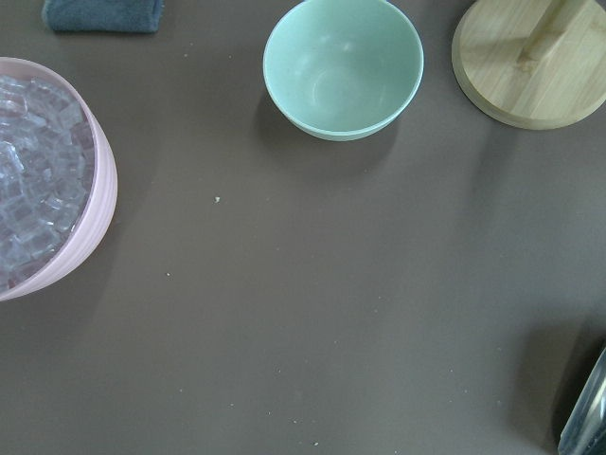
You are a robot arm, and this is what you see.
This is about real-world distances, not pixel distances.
Pixel (120, 327) and pixel (333, 114) are 11 inches apart.
The depth of pixel (481, 303) is 15 inches.
Relative to the camera, pixel (120, 327) sits at a depth of 16 inches.
A straight line from pixel (197, 129) to pixel (280, 129) would be 3 inches long.
Along the optical axis, pixel (197, 129) is offset behind pixel (282, 395) by 2 inches.
The depth of pixel (306, 282) is 15 inches.
